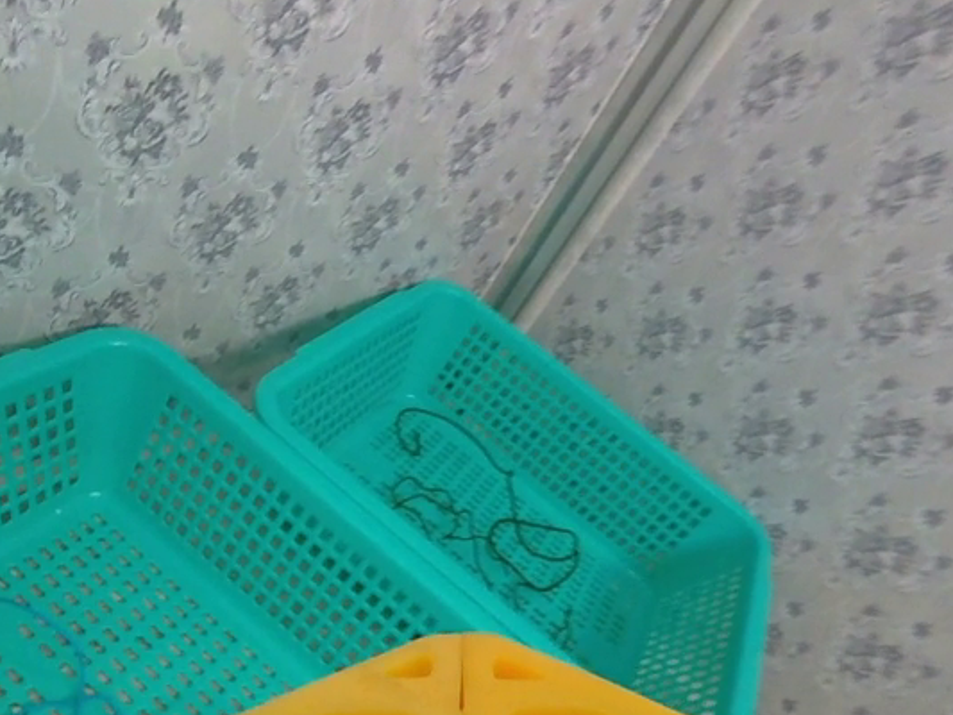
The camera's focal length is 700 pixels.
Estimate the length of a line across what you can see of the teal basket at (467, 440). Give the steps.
Physical size ≈ 35.6 cm
Edges: (324, 336), (758, 675)
Size in the image = sqrt((758 - 324)^2 + (675 - 336)^2) = 551 px
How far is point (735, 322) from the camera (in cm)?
54.9
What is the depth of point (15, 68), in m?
0.276
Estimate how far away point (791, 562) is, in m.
0.555
